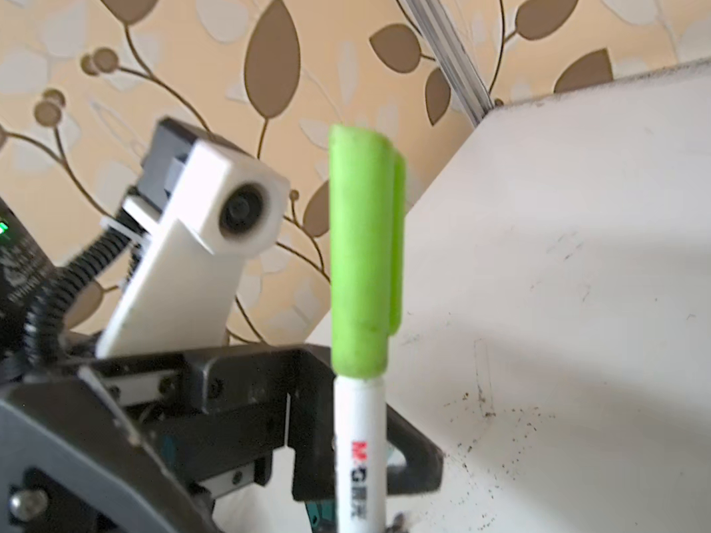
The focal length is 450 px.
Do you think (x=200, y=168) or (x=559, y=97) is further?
(x=559, y=97)

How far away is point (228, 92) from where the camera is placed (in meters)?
0.637

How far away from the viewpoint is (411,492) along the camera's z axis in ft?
0.546

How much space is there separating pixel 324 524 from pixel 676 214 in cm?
38.7

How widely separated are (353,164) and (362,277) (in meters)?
0.018

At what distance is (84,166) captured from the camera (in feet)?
1.847

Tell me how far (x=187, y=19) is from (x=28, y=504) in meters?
0.621

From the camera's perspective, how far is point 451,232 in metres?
0.594

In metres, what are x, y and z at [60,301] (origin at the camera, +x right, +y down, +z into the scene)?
(-0.109, 0.013, 0.167)

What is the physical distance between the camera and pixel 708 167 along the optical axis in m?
0.397

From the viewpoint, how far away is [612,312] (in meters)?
0.357

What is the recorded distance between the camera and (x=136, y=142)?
0.588m

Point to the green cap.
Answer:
(363, 245)

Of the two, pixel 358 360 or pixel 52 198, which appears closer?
pixel 358 360

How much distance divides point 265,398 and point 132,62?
1.762ft

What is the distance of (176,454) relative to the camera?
0.542 feet

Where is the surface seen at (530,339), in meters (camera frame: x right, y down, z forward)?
(0.156, 0.062, 0.391)

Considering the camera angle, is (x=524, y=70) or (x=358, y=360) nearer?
(x=358, y=360)
